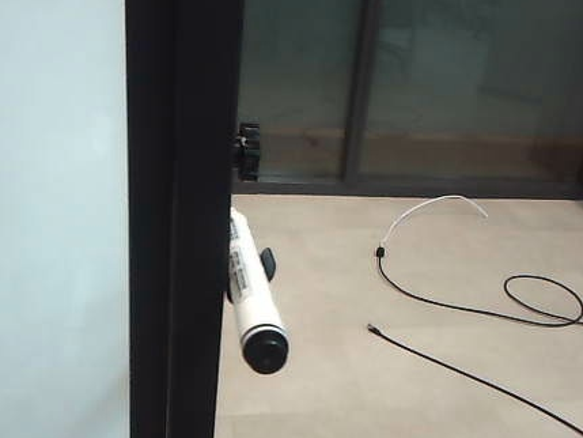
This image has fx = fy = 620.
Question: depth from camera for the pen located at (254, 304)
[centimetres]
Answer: The depth is 21.2 cm.

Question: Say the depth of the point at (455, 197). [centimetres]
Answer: About 260.0 cm from the camera.

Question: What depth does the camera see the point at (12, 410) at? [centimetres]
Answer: Somewhere near 25.7 cm.

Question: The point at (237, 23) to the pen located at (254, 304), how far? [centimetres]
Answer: Roughly 9.1 cm in a straight line.

